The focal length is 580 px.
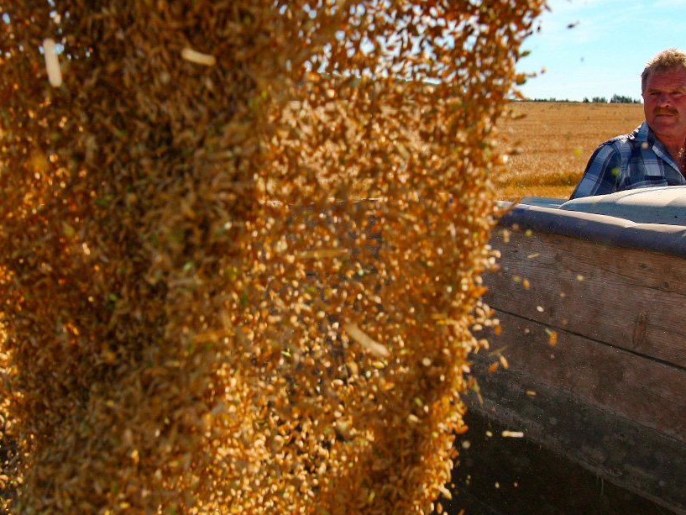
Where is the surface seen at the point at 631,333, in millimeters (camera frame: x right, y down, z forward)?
(1310, 344, 2767)

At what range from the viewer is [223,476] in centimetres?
160

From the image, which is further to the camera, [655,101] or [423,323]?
[655,101]

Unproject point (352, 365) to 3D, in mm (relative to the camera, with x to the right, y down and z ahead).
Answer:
(24, 315, 1713)

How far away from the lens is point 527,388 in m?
3.30

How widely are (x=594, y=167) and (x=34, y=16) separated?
3721mm

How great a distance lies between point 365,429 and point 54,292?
38.5 inches

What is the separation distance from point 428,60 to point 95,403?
125 cm

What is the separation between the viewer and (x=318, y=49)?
138 centimetres

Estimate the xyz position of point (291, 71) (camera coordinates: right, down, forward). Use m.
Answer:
(-0.12, -0.44, 1.35)

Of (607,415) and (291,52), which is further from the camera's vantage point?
(607,415)

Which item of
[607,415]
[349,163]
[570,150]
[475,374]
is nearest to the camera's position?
[349,163]

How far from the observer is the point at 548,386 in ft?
10.4

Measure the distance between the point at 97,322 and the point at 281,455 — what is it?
2.29 feet

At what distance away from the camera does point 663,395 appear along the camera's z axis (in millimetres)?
2705

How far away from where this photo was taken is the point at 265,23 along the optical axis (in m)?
1.27

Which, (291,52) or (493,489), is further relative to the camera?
(493,489)

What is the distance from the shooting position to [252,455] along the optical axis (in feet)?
5.51

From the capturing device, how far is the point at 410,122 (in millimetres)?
1548

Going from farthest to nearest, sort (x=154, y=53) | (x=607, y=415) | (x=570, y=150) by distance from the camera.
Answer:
(x=570, y=150) > (x=607, y=415) > (x=154, y=53)

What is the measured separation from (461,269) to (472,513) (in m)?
1.73

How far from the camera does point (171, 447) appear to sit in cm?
142

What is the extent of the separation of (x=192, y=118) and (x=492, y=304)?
2.46m
